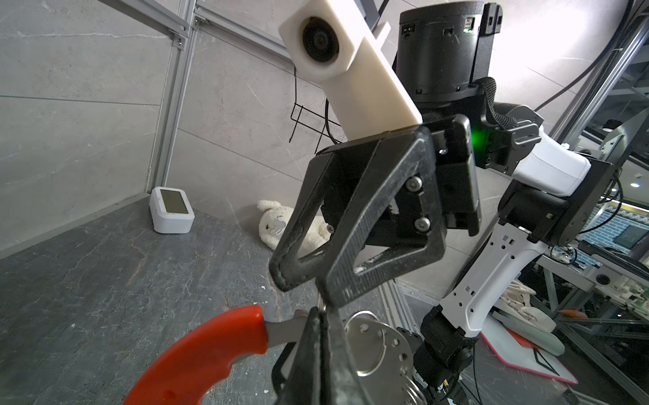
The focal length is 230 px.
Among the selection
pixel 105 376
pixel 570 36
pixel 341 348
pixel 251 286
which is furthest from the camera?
pixel 570 36

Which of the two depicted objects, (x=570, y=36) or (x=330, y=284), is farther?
(x=570, y=36)

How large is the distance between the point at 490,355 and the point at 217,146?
0.95 m

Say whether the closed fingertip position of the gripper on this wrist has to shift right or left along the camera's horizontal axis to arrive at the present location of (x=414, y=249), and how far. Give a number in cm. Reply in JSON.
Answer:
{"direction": "right", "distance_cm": 4.5}

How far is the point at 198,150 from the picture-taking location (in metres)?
0.68

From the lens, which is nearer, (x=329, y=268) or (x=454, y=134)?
(x=329, y=268)

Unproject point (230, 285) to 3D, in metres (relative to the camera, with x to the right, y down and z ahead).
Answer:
(-0.199, 0.184, 0.483)

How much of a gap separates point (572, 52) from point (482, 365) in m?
0.79

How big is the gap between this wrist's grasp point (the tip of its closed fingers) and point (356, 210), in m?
0.05

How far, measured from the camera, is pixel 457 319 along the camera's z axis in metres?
0.40

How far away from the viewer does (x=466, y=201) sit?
11.5 centimetres

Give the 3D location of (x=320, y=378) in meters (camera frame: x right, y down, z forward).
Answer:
(-0.001, 0.052, 0.068)

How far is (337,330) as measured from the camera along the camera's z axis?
7.9cm

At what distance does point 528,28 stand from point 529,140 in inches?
24.03

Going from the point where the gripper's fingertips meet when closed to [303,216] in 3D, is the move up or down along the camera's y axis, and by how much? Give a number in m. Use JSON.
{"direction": "up", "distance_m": 0.039}

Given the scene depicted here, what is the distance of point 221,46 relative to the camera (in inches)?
23.60

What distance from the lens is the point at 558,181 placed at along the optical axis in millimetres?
304

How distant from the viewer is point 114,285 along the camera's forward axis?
38.6 cm

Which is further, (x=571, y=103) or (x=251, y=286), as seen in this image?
(x=571, y=103)

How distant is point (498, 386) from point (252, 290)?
0.61 meters

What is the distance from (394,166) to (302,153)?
0.59m

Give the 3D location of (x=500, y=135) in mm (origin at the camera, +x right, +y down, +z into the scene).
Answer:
(143, -44, 184)

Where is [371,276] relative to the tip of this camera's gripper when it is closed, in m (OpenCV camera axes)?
(0.021, -0.016, 0.004)

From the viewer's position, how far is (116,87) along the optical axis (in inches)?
18.42

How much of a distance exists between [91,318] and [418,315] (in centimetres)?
71.3

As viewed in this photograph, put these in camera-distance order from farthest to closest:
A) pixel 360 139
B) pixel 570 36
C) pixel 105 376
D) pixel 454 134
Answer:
pixel 570 36 > pixel 105 376 > pixel 360 139 > pixel 454 134

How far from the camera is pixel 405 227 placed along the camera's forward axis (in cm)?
11.7
